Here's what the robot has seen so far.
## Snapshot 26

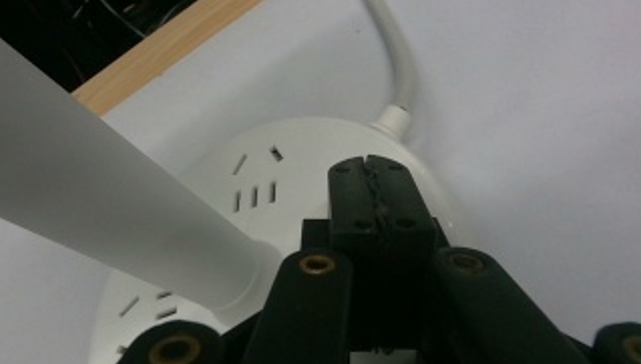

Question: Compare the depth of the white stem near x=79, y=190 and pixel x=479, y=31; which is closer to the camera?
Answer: When the white stem near x=79, y=190 and pixel x=479, y=31 are compared by distance to the camera, the closer is the white stem near x=79, y=190.

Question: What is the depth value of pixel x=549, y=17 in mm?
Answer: The z-distance from the camera to pixel x=549, y=17 is 161 mm.

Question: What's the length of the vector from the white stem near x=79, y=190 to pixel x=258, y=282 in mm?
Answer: The distance from the white stem near x=79, y=190 to pixel x=258, y=282 is 41 mm.

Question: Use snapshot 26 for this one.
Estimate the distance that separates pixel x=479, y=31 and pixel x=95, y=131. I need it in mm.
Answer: The segment joining pixel x=479, y=31 and pixel x=95, y=131 has a length of 150 mm.

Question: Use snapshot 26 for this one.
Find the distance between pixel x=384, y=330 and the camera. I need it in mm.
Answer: In camera coordinates, pixel x=384, y=330 has a depth of 81 mm.

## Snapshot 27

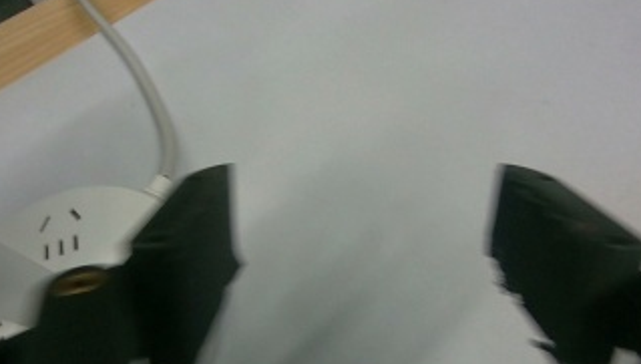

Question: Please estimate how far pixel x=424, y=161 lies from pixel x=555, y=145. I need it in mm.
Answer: The segment joining pixel x=424, y=161 and pixel x=555, y=145 has a length of 71 mm.

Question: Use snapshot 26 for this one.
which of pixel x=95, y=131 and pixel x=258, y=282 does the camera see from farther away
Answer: Of pixel x=95, y=131 and pixel x=258, y=282, the one sitting further away is pixel x=258, y=282.

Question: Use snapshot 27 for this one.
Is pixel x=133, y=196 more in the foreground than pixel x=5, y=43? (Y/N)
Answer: Y

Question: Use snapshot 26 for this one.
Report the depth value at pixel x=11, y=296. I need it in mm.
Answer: The distance from the camera to pixel x=11, y=296 is 219 mm.

